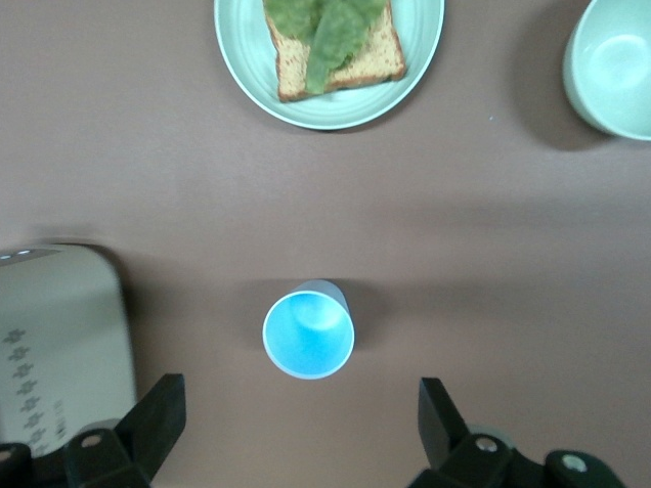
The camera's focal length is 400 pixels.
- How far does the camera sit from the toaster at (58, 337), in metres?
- Close to 0.318 m.
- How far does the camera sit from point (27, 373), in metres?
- Close to 0.288 m.
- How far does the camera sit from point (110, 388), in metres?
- Close to 0.381 m.
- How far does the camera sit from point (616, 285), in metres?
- Close to 0.380 m.
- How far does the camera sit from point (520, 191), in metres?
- Close to 0.374 m.
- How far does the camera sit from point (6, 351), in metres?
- Close to 0.273 m.
